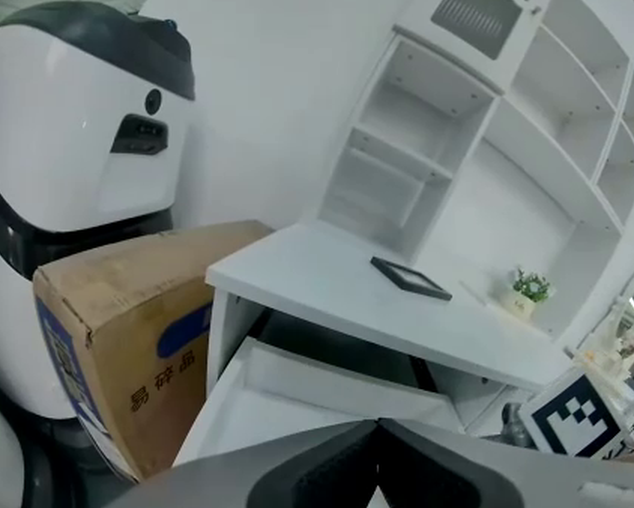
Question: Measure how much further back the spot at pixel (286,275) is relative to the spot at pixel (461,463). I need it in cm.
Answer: 20.6 centimeters

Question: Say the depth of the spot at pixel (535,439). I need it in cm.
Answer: 6.7 centimeters

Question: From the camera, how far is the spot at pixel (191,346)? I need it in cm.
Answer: 37.3 centimeters

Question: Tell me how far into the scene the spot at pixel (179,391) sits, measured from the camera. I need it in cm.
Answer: 36.2 centimeters

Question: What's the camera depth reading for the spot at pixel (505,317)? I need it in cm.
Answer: 50.8 centimeters

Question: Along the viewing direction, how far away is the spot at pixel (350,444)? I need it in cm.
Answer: 6.7 centimeters

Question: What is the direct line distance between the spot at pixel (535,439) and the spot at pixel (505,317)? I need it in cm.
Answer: 61.9 centimeters

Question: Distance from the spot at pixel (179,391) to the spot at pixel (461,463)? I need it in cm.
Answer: 47.9 centimeters

